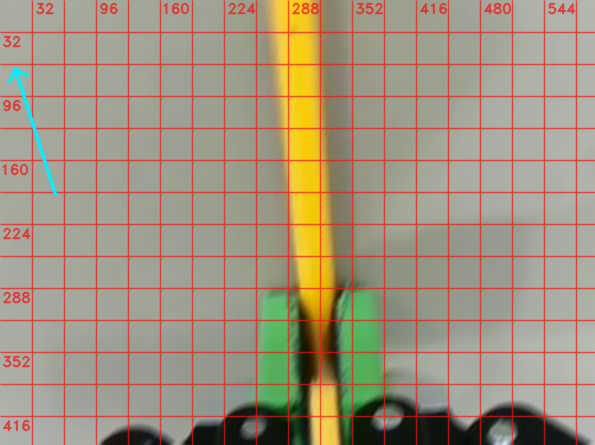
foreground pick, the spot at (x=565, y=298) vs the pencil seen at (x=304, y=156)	pencil seen at (x=304, y=156)
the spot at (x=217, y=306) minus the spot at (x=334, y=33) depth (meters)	0.030
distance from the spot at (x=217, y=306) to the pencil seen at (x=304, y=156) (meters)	0.044
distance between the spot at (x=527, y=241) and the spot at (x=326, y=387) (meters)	0.054
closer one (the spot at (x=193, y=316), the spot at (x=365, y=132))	spot at (x=365, y=132)
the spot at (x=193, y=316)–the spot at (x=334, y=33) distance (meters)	0.071
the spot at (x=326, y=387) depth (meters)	0.160
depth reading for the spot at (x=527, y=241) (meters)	0.155
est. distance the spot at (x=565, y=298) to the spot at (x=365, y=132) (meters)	0.064
